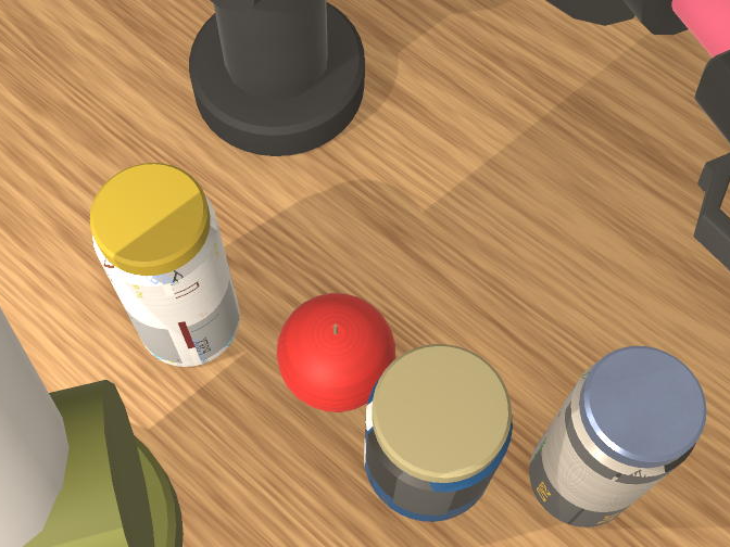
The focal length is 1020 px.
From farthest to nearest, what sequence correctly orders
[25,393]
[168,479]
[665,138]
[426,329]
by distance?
[665,138]
[426,329]
[168,479]
[25,393]

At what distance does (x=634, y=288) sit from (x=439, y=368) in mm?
199

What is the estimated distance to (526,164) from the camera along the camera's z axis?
27.95 inches

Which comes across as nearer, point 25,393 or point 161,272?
point 25,393

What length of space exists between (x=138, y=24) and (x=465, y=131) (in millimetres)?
258

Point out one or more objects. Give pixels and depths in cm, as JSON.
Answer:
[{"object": "jar", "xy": [436, 431], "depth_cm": 52.1}]

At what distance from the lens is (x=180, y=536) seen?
0.59 meters

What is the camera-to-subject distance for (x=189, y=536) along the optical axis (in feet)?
1.97

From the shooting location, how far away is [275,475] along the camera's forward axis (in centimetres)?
61.6

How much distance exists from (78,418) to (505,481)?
0.27 metres

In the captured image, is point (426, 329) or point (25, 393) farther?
point (426, 329)

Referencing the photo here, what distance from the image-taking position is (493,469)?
533mm

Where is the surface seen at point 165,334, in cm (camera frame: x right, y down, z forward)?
(-11.6, 3.6, 58.8)

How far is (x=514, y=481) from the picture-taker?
0.62m

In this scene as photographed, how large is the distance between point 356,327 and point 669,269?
227mm

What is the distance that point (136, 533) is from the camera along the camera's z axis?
19.68 inches

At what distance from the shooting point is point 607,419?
18.74 inches

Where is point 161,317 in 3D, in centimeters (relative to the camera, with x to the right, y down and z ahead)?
(-11.4, 2.5, 56.3)
